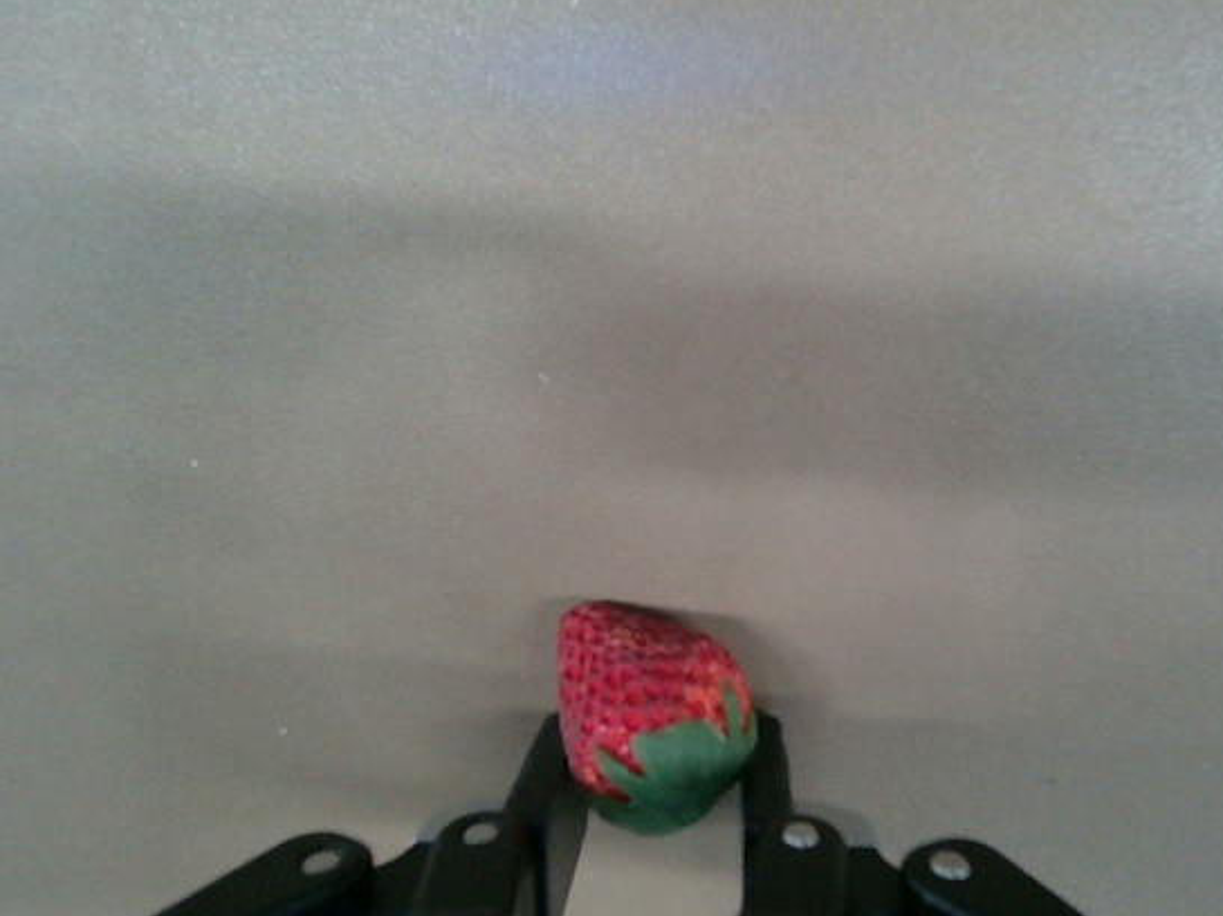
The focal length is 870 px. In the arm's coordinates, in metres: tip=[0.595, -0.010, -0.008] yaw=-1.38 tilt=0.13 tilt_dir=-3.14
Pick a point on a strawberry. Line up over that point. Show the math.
Strawberry: pixel (656, 706)
Spot straight below the gripper: (666, 768)
Offset right in the picture: about 0.001 m
Offset up in the picture: about 0.028 m
Picture right, in the arm's axes = (cos(yaw), sin(yaw)) = (cos(-1.38), sin(-1.38)) = (0.190, -0.982)
Picture up, in the arm's axes = (-sin(yaw), cos(yaw)) = (0.982, 0.190)
Move = offset right * picture right + offset up * picture up = 0.001 * (0.190, -0.982) + 0.028 * (0.982, 0.190) = (0.028, 0.004) m
Goal = tip + move = (0.595, -0.010) + (0.028, 0.004) = (0.623, -0.006) m
Distance to move = sqrt(0.028^2 + 0.004^2) = 0.028 m
Lined up to begin with (within 0.02 m)? 0.028 >= 0.02, so no
